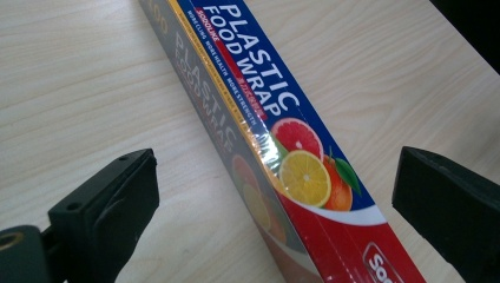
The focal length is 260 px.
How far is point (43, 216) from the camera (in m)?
0.146
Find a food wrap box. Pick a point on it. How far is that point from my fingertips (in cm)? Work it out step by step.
Where the fingertips would meet: pixel (271, 158), depth ≈ 11.4 cm
Food wrap box: pixel (334, 244), depth ≈ 12.6 cm
Forward = object depth − fingertip depth = 12.6 − 11.4 = 1.2 cm
Right of the fingertips ≈ 3.2 cm
Down from the fingertips ≈ 4.4 cm
Distance = √(forward² + right² + down²) = √(1.2² + 3.2² + 4.4²) = 5.6 cm
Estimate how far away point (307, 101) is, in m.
0.158
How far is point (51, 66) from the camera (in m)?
0.178
